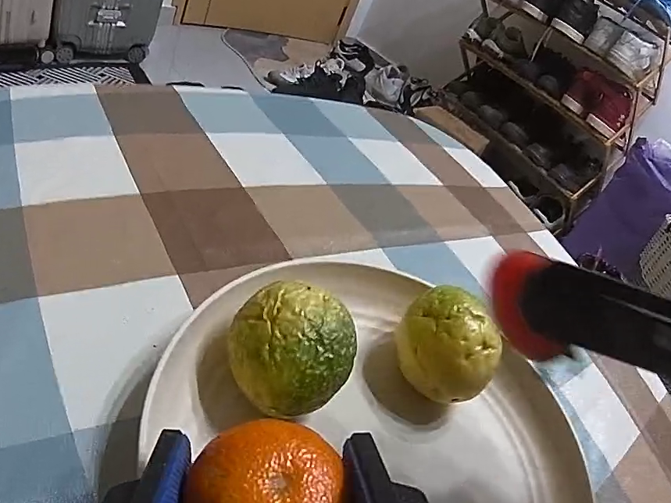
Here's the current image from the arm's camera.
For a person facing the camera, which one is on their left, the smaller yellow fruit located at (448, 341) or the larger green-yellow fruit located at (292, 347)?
The smaller yellow fruit
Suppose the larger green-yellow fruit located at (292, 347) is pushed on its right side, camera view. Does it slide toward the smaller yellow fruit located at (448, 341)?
No
